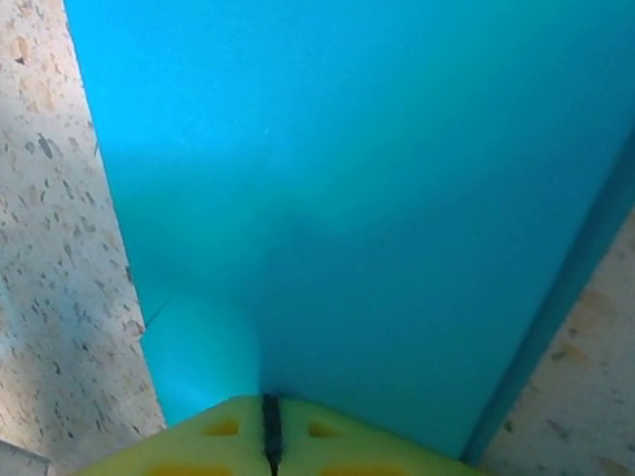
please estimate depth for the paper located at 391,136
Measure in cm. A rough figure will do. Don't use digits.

six centimetres

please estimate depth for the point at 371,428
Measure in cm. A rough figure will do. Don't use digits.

eight centimetres

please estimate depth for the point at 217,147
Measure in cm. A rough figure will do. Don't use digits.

eight centimetres

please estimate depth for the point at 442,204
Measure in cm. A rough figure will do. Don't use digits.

six centimetres

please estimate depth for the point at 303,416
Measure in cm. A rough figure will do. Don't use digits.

eight centimetres

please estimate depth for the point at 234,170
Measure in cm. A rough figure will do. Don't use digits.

eight centimetres

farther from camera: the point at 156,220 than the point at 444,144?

yes

